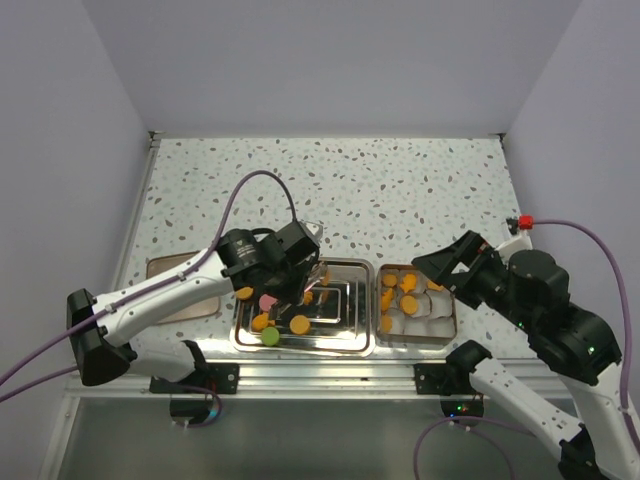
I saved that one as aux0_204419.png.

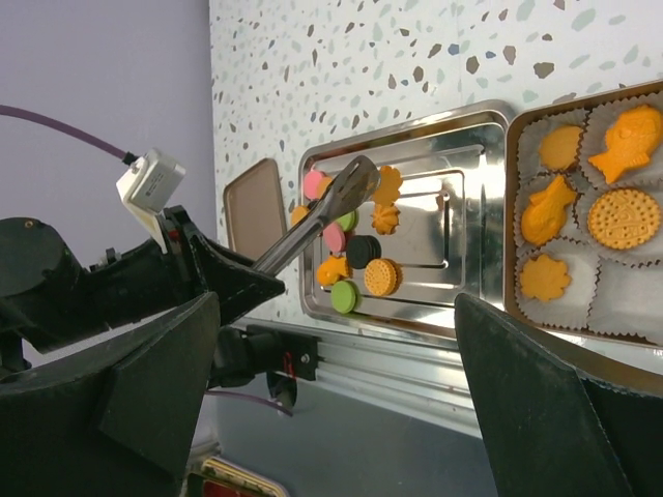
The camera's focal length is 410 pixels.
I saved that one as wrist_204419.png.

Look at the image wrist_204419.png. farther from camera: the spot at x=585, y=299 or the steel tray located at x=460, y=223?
The steel tray located at x=460, y=223.
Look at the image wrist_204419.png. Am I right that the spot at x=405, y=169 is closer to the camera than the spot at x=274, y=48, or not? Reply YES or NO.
YES.
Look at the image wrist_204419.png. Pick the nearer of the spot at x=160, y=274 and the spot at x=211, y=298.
The spot at x=211, y=298.
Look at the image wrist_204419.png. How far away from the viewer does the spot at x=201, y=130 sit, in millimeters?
About 920 mm.
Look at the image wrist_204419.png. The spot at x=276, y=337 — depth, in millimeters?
About 677 mm.
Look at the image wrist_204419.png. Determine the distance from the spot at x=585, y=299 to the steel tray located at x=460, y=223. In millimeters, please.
About 145 mm.
